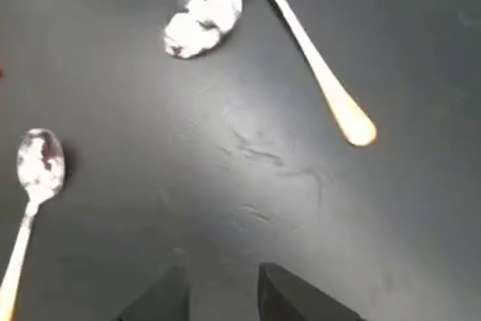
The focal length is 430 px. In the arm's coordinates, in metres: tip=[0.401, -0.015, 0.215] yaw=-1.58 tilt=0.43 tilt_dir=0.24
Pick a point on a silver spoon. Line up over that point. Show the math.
Silver spoon: at (357, 128)
Spot straight below the gripper: (229, 249)
Offset right in the picture ≈ 0.095 m
Offset up in the picture ≈ 0.089 m
Picture right, in the arm's axes = (cos(yaw), sin(yaw)) = (cos(-1.58), sin(-1.58)) = (-0.009, -1.000)
Picture up, in the arm's axes = (-sin(yaw), cos(yaw)) = (1.000, -0.009)
Move = offset right × picture right + offset up × picture up = 0.095 × (-0.009, -1.000) + 0.089 × (1.000, -0.009) = (0.088, -0.096) m
Target = tip + move = (0.401, -0.015) + (0.088, -0.096) = (0.489, -0.111) m
Length of the move = √(0.088² + (-0.096)²) = 0.130 m
Lined up before the move (within 0.02 m)? 0.130 ≥ 0.02, so no
